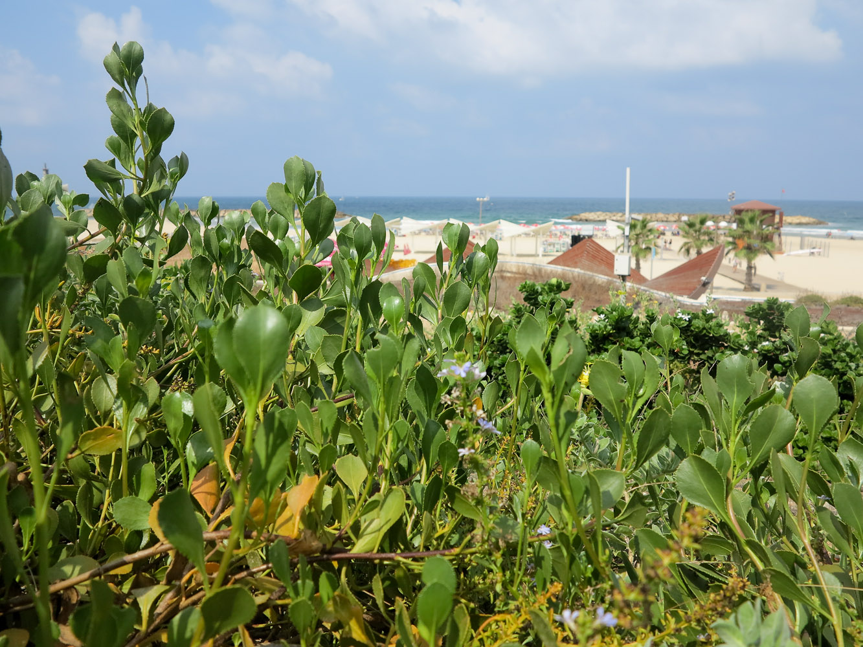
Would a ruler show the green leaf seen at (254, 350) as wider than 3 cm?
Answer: yep
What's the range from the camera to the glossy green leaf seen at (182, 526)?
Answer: approximately 50.7 cm
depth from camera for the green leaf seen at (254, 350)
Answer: approximately 50.6 cm
